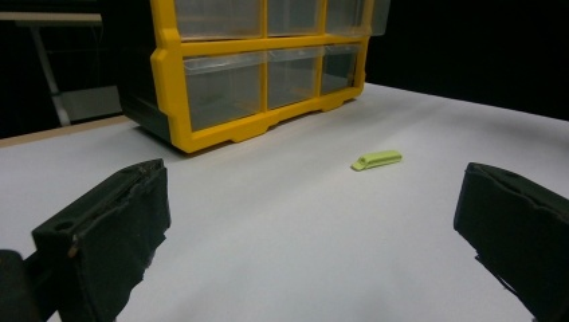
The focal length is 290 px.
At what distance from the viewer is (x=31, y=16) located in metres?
1.065

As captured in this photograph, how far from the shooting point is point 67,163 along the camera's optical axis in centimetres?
31.2

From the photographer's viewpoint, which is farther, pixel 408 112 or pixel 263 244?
pixel 408 112

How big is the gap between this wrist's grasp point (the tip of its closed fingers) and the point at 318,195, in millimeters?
161

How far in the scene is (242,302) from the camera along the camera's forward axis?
16.8 centimetres

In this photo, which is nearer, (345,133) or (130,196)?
(130,196)

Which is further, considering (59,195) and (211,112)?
(211,112)

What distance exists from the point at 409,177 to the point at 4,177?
1.324ft

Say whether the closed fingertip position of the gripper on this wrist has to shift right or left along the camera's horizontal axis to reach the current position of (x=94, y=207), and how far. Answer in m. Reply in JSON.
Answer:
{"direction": "left", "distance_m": 0.053}

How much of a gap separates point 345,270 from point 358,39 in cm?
43.7

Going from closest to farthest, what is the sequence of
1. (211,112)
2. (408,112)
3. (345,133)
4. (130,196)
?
(130,196), (211,112), (345,133), (408,112)

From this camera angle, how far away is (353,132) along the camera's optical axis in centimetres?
41.8

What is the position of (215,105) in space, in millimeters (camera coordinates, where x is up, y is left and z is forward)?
(66, 82, 344)

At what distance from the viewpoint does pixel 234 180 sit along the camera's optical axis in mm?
291

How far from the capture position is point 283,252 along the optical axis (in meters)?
0.205

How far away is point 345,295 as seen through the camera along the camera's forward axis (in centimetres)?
17.5

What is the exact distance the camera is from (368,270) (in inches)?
7.59

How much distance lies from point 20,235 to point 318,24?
1.365 ft

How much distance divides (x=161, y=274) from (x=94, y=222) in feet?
0.466

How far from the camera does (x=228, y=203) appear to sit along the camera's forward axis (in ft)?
0.838

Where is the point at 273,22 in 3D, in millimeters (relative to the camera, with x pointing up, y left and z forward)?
(176, 15, 367)

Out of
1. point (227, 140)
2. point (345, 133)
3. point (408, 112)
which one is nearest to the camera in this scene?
point (227, 140)

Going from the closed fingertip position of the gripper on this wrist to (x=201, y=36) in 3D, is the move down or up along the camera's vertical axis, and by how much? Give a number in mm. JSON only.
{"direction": "up", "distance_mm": 136}

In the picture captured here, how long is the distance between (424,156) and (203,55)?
27.9cm

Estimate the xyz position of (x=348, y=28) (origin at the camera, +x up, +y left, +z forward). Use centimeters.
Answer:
(22.0, -10.6, 48.2)

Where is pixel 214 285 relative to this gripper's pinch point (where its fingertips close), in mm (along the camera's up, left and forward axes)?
(-69, 53, 66)

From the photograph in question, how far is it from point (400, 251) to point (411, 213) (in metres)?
0.051
